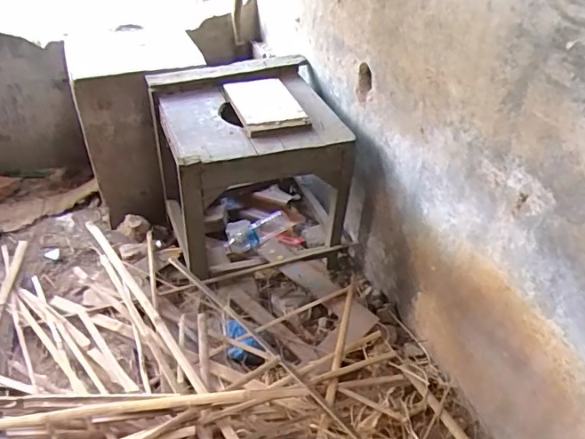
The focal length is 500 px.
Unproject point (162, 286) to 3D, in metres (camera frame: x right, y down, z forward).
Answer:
(-0.343, 0.177, 1.312)

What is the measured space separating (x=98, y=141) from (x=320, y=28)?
72.2 cm

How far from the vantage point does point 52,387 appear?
1.083m

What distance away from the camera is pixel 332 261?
1.493 metres

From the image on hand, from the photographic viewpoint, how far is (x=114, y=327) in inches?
47.96

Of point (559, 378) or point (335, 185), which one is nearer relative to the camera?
point (559, 378)

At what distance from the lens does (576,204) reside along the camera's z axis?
2.366 feet

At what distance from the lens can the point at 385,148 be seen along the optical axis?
3.782ft

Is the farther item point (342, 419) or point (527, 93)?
point (342, 419)

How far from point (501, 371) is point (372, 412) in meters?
0.273

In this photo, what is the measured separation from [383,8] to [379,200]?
1.470 feet

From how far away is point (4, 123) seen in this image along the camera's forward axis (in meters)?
1.553

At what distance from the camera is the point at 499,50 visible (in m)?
0.801

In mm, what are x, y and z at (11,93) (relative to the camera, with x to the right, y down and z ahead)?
(-848, -379, 1500)

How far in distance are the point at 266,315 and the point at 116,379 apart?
1.208ft

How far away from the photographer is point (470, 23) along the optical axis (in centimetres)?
83.2

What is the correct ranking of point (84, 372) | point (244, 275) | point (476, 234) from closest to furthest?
point (476, 234)
point (84, 372)
point (244, 275)

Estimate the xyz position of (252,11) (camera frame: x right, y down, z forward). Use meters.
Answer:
(-0.148, -0.761, 1.824)

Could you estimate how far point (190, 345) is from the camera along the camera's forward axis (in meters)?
1.178

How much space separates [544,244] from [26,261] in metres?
1.333

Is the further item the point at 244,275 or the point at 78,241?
the point at 78,241

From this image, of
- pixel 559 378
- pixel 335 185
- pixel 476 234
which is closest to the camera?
pixel 559 378

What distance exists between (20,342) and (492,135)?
113.4 cm
